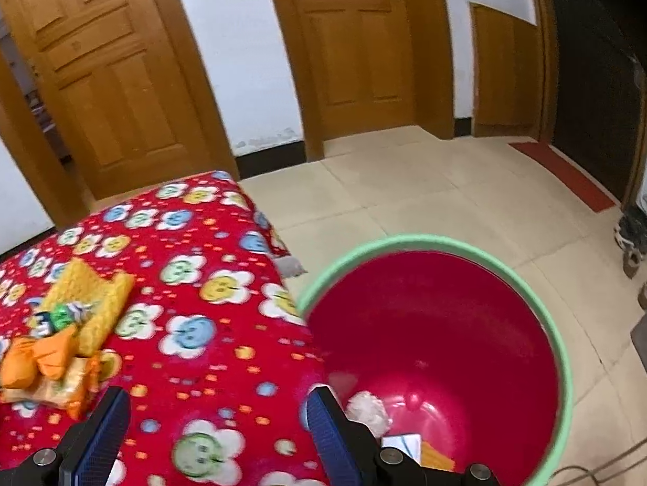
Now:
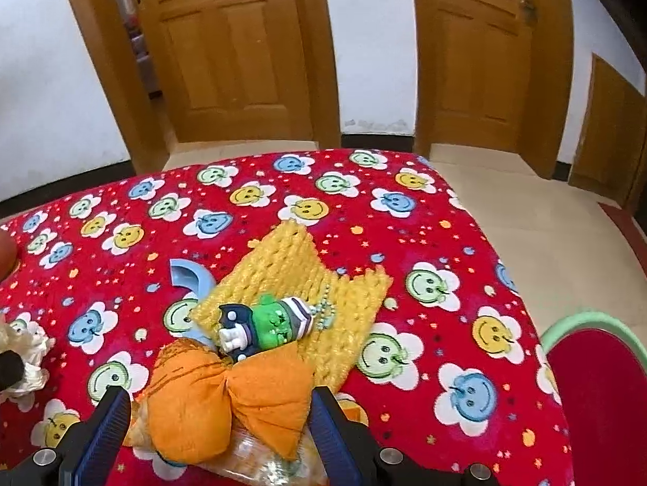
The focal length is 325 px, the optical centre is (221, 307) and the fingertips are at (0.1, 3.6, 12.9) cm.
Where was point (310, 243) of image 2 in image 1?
[88, 268]
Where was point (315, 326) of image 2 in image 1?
[88, 315]
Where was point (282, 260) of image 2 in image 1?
[69, 282]
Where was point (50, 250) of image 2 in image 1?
out of view
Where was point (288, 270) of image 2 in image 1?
[75, 287]
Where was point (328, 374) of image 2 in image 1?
[88, 338]
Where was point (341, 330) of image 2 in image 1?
[97, 313]
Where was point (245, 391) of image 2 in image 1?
[36, 350]
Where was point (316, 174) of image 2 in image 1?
[129, 216]
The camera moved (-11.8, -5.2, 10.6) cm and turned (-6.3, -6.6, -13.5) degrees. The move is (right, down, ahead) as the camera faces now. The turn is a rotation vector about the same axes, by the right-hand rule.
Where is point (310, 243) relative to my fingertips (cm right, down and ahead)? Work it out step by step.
Match in image 1: (88, 268)
Lens distortion: too large to triangulate
Depth by eye ~ 16.2 cm
Right of the camera ~ 4.6 cm
Down from the camera ~ -3.3 cm
From the fingertips = (right, down, depth) - fingertips = (4.6, -3.3, 16.2) - (0.1, 3.6, 12.9) = (4.5, -6.9, 3.3) cm
Would the fingertips close on that exact spot? no
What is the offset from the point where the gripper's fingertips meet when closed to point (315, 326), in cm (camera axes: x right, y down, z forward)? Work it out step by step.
Match in image 1: (88, 315)
Lens distortion: too large to triangulate
Depth by eye ~ 14.7 cm
Right of the camera ~ 4.4 cm
Down from the camera ~ 0.9 cm
From the fingertips = (right, down, depth) - fingertips = (4.4, 0.9, 14.7) - (0.1, 3.6, 12.9) = (4.3, -2.7, 1.8) cm
Would the fingertips close on that exact spot? no
